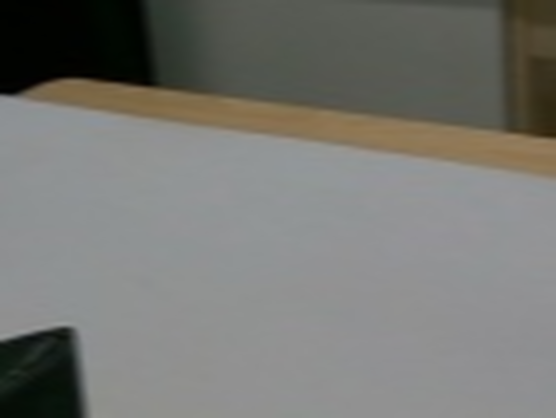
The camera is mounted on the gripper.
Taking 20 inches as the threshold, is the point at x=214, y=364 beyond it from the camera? No.
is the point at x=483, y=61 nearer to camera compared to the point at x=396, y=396 No.
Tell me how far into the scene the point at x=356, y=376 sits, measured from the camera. About 13.2 inches.
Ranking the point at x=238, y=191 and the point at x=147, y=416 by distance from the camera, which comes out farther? The point at x=238, y=191.
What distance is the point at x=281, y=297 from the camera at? About 15.7 inches.
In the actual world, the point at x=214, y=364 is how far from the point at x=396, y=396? About 3.2 inches.
